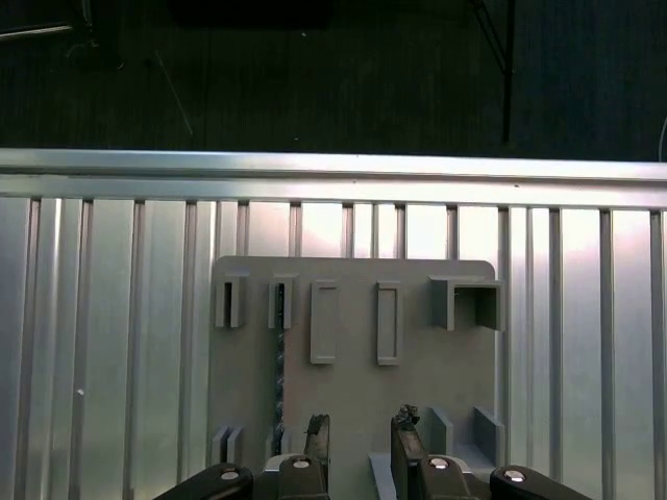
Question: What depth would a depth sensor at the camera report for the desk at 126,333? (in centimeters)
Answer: 30.6

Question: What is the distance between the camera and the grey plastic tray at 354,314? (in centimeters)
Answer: 30.3

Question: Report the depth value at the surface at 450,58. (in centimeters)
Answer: 116.2

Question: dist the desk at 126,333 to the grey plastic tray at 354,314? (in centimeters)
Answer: 17.1

